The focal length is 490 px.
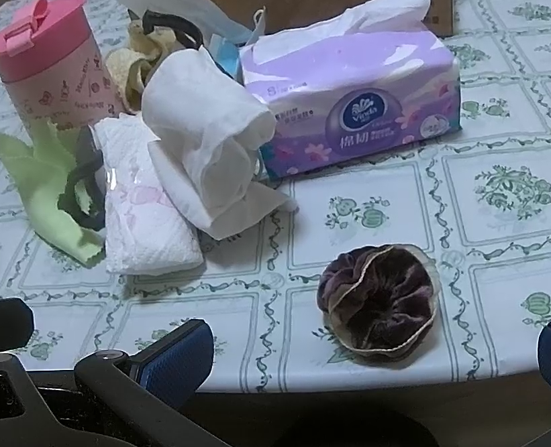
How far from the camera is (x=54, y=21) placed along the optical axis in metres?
0.318

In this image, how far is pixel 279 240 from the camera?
0.997 ft

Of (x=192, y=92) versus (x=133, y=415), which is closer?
(x=133, y=415)

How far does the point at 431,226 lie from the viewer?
0.922 ft

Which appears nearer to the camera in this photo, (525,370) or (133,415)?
(133,415)

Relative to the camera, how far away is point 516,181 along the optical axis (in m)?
0.285

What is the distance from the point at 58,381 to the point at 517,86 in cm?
37.7

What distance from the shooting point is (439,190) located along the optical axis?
0.297 metres

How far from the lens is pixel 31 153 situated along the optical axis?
36.6 cm

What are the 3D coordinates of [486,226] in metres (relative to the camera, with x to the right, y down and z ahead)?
(0.120, 0.002, 0.270)

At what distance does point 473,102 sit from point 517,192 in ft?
0.317

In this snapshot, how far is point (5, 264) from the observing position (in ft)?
1.150

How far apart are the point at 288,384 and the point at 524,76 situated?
1.008 ft

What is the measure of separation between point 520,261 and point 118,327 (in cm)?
23.3

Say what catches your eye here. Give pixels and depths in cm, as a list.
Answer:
- scrunchie (377, 301): 23.1 cm

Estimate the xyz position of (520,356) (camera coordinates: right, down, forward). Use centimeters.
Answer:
(11.4, 6.5, 21.3)

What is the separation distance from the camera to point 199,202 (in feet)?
0.948

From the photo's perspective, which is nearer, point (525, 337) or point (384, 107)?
point (525, 337)
